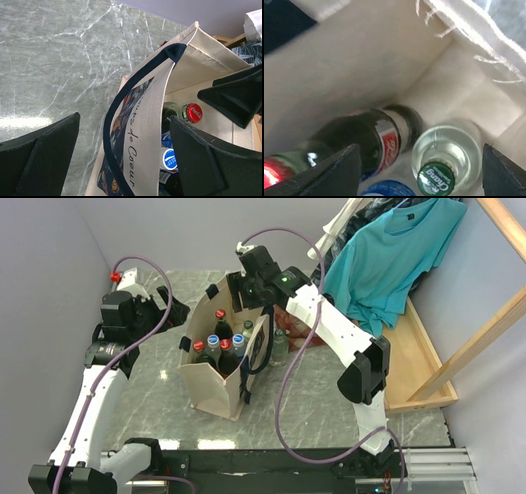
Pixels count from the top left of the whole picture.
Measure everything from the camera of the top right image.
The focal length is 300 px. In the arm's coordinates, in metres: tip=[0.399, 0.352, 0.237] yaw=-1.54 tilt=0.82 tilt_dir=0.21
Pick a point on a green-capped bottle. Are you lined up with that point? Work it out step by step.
Green-capped bottle: at (436, 175)
Going straight down, the gripper lands at: (449, 127)
Gap right in the picture ≈ -0.001 m
Gap up in the picture ≈ -0.028 m
Picture right, in the arm's axes = (cos(yaw), sin(yaw)) = (cos(-1.54), sin(-1.54)) = (0.031, -1.000)
Picture up, in the arm's axes = (-sin(yaw), cos(yaw)) = (1.000, 0.031)
Move = gap right · picture right + gap up · picture up = -0.001 · (0.031, -1.000) + (-0.028) · (1.000, 0.031) = (-0.028, 0.000) m
New position = tip + move = (0.399, 0.352) + (-0.028, 0.000) = (0.371, 0.352) m
Length of the move = √((-0.028)² + 0.000²) = 0.028 m
Lined up (within 0.02 m)? 0.028 ≥ 0.02, so no
